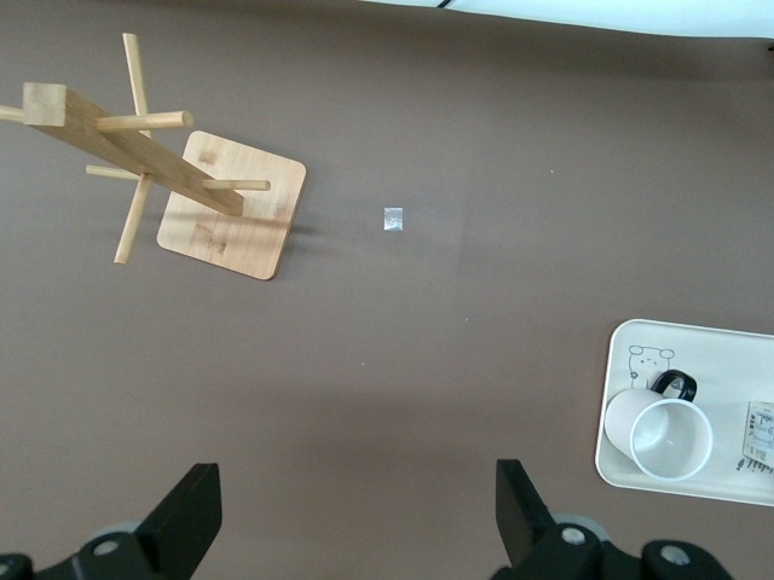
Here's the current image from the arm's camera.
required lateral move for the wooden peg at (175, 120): left
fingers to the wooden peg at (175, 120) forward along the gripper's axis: 131 millimeters
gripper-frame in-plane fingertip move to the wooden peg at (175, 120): left: 120 millimeters, up: 157 millimeters
